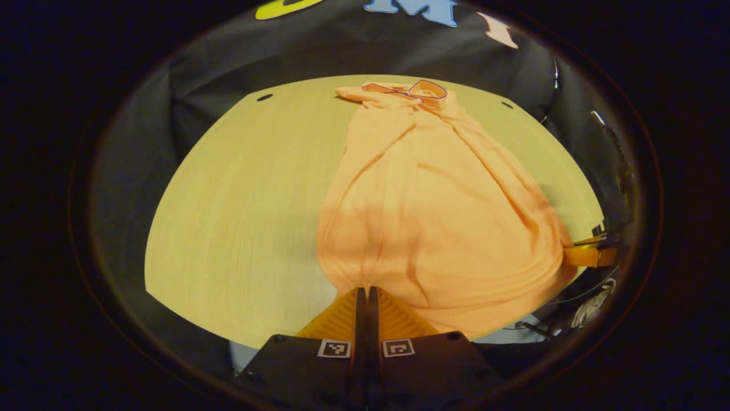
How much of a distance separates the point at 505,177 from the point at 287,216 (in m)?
0.29

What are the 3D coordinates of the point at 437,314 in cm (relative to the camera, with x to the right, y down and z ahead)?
(6.2, 10.2, 12.3)

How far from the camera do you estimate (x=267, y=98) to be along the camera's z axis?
412 mm

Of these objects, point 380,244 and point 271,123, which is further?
point 271,123

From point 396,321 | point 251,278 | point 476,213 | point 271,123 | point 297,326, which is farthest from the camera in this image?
point 271,123

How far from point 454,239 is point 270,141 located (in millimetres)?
316

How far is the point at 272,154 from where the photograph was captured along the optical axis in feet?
0.80

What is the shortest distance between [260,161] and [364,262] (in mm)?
223

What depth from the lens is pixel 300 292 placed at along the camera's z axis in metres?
0.14

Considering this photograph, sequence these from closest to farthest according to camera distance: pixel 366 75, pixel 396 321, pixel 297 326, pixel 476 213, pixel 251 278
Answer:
pixel 396 321 < pixel 297 326 < pixel 251 278 < pixel 476 213 < pixel 366 75

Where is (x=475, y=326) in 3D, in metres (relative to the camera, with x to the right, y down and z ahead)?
(0.103, 0.123, 0.111)

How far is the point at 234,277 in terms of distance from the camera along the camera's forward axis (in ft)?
0.48

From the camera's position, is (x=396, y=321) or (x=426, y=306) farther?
(x=426, y=306)

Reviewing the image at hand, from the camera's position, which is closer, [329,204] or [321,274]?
[321,274]

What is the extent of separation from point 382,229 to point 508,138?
0.38 metres

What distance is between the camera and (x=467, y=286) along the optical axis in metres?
0.13

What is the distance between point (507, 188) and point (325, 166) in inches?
9.72

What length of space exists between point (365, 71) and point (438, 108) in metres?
0.43

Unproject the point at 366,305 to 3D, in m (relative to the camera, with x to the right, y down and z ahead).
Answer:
(0.001, 0.075, 0.109)

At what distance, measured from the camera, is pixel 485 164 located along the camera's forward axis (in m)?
0.21

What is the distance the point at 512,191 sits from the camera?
18.6 centimetres

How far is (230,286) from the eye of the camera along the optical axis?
139 mm

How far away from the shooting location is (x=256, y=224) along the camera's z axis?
0.590 ft
